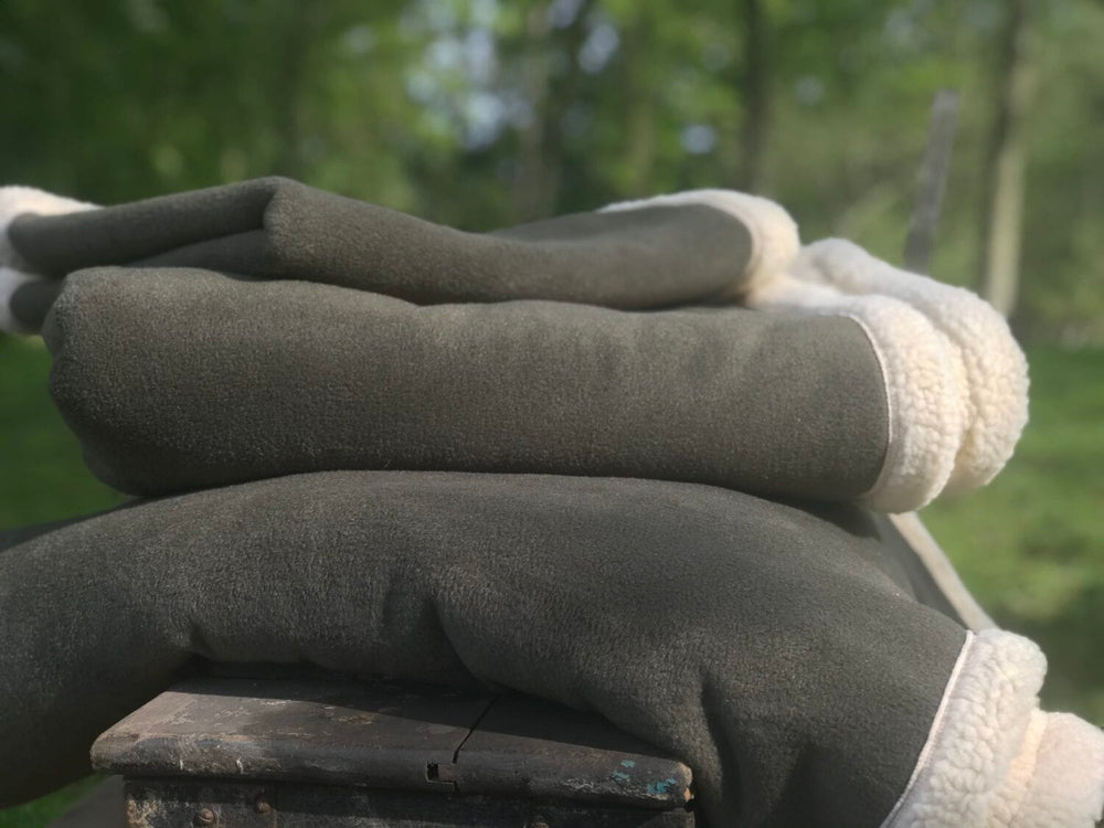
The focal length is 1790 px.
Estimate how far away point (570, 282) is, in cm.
93.1
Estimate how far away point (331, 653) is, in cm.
77.2
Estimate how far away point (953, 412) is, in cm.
81.9
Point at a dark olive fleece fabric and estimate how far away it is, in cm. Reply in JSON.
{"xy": [455, 388], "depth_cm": 81.9}
